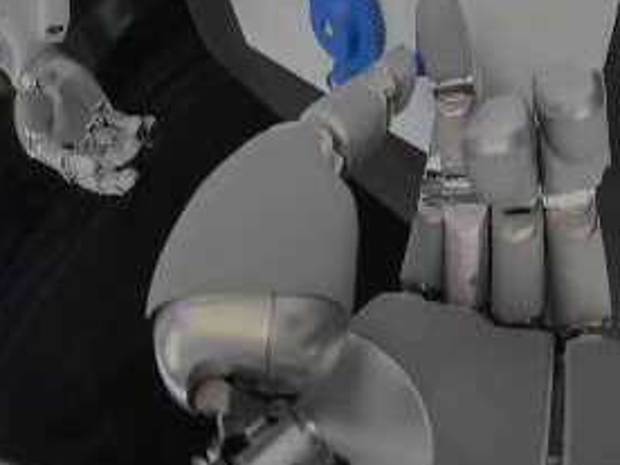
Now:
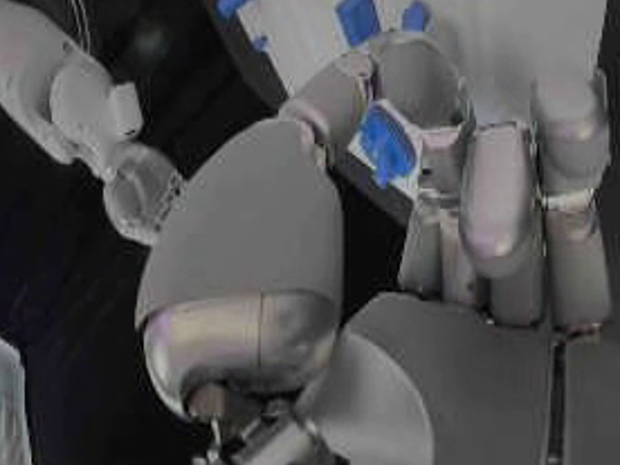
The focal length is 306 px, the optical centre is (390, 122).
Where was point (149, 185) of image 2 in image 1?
[73, 108]
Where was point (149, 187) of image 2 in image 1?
[73, 110]
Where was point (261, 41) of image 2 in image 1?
out of view
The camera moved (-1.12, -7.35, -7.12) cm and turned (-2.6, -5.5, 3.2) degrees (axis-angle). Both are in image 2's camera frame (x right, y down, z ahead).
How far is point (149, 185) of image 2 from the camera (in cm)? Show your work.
In image 1: (73, 108)
Lens distortion: too large to triangulate
Depth by eye ≈ 32.5 cm
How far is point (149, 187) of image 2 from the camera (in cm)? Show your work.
In image 1: (73, 110)
Lens distortion: too large to triangulate
Depth by eye ≈ 32.3 cm
